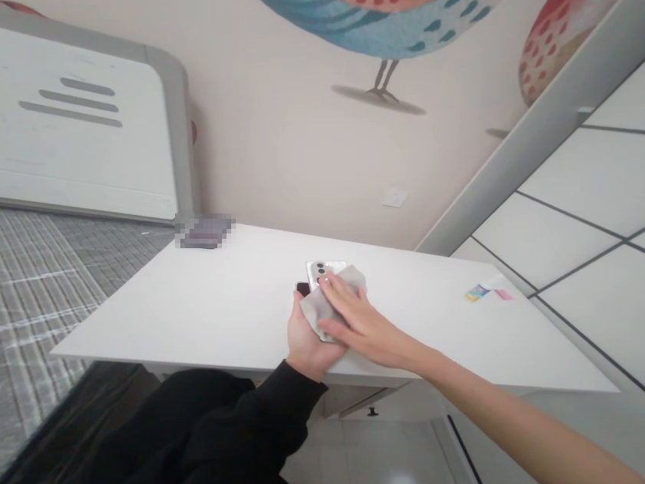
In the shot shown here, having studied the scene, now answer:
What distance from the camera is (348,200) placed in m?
1.031

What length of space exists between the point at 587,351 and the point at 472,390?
18.94 inches

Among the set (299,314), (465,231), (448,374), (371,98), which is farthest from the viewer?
(465,231)

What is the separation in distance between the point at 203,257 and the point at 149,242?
41.5 cm

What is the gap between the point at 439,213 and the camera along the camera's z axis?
1.059m

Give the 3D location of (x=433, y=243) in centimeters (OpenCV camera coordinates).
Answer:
(49.4, 1.0, 107.5)

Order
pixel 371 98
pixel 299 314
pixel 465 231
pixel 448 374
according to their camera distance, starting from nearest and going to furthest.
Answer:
pixel 448 374 → pixel 299 314 → pixel 371 98 → pixel 465 231

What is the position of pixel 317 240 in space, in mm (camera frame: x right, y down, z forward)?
(-12, -3, 598)

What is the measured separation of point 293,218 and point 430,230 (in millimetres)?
614

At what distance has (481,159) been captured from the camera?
37.03 inches

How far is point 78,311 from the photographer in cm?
52.1

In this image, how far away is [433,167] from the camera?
961mm

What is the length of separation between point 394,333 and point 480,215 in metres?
0.855

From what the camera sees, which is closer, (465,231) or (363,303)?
(363,303)

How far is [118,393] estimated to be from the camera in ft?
1.427

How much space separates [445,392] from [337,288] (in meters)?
0.193

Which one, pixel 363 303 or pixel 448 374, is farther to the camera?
pixel 363 303

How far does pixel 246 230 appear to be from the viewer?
0.631 meters

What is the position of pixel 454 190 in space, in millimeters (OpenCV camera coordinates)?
(536, -276, 1000)

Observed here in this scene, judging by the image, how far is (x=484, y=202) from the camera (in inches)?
35.07

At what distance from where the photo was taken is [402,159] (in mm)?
948

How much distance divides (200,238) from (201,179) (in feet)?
1.655

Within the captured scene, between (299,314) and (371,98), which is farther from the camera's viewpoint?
(371,98)
